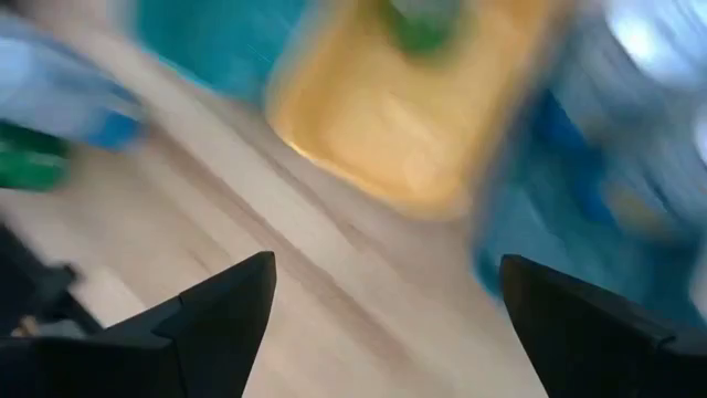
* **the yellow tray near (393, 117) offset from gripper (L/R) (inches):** right 0.9
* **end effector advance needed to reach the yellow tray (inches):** 8.6
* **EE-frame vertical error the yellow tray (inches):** up 0.6
